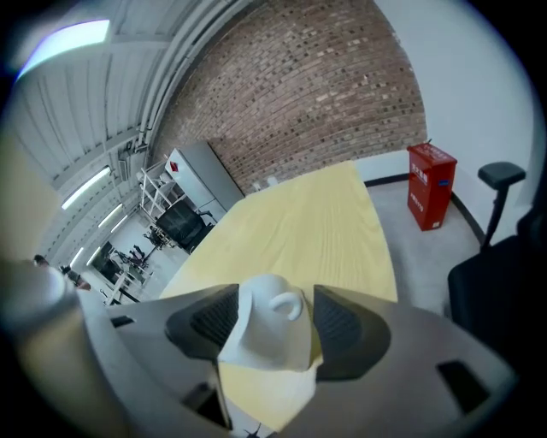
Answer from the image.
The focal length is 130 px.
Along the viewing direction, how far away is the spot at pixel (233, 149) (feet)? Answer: 5.2
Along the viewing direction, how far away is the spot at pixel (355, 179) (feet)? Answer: 0.9
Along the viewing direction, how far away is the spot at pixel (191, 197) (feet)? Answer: 5.5
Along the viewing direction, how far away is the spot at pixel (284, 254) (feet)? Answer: 0.8
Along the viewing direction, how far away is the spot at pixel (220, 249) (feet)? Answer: 1.2
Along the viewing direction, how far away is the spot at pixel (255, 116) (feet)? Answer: 4.0
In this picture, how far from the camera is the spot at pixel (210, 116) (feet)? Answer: 4.4
